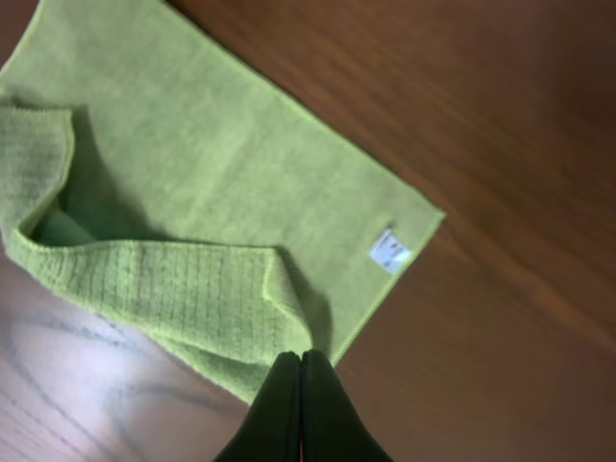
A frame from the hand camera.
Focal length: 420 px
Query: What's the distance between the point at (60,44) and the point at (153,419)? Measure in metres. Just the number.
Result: 0.269
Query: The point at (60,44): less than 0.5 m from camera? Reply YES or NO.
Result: YES
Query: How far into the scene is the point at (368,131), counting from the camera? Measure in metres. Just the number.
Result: 0.287
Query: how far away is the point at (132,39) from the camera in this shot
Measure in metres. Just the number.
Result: 0.276
